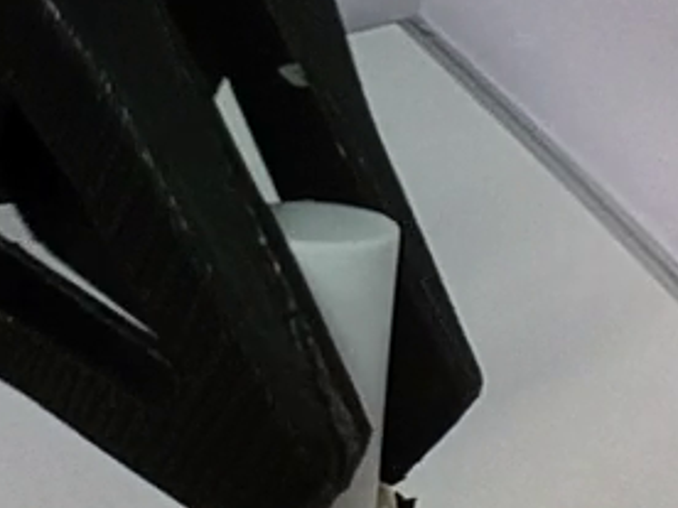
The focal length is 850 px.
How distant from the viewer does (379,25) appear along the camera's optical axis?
3.100 ft

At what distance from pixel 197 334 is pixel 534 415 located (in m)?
0.58

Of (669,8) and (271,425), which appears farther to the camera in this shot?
(669,8)

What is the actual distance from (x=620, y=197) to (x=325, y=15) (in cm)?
74.9

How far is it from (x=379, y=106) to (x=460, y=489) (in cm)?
40.6

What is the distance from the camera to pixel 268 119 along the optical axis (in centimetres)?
8.9

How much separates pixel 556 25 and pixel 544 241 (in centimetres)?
22.0

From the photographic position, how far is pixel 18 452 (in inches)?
21.17

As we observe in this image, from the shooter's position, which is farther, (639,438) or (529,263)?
(529,263)

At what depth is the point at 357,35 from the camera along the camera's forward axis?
90.9 centimetres

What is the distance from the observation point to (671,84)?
69.4 centimetres

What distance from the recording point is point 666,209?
2.451ft

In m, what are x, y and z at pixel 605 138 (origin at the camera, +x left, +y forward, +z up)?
(-0.258, 0.788, 0.107)

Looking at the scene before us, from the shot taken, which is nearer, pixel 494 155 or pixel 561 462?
pixel 561 462

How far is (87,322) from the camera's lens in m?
0.09

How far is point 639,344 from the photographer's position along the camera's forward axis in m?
0.67

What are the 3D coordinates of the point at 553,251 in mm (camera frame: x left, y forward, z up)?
(-189, 732, 0)
